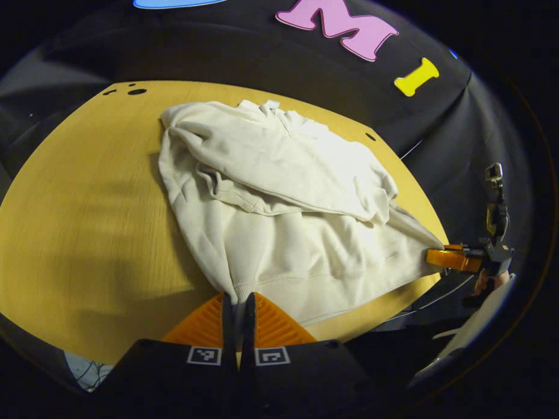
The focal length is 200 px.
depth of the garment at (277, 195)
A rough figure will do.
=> ~22 centimetres
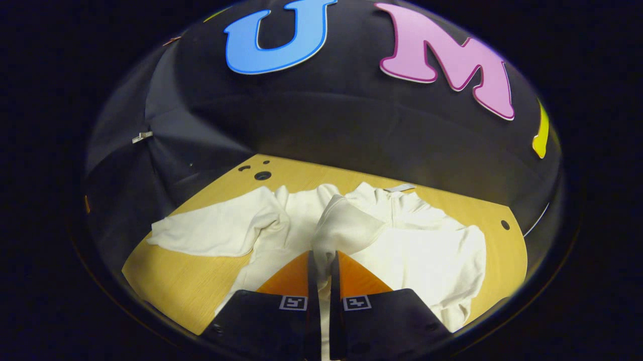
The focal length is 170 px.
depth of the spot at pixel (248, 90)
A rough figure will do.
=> ~33 centimetres
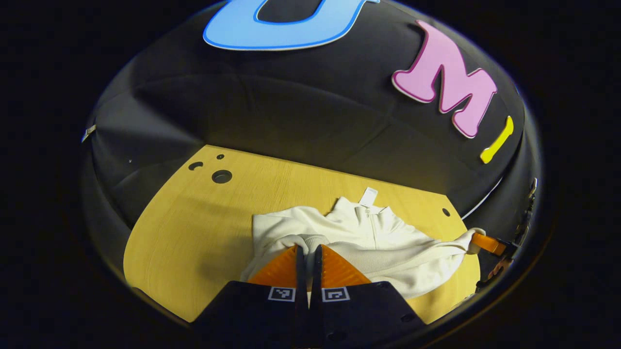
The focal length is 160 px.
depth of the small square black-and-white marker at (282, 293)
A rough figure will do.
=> ~6 centimetres
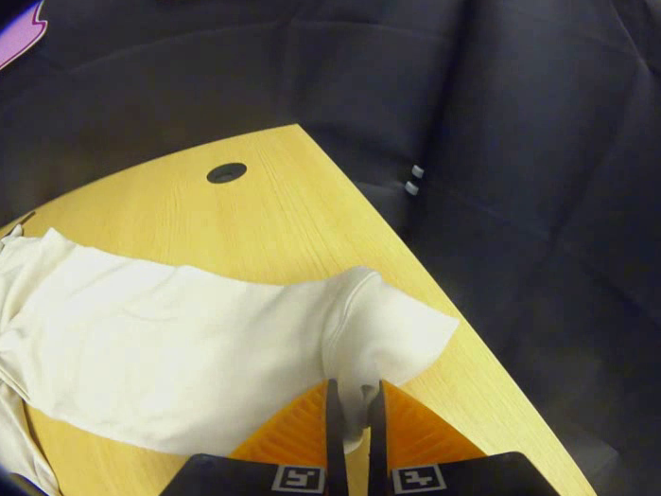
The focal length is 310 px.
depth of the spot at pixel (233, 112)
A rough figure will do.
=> ~42 centimetres
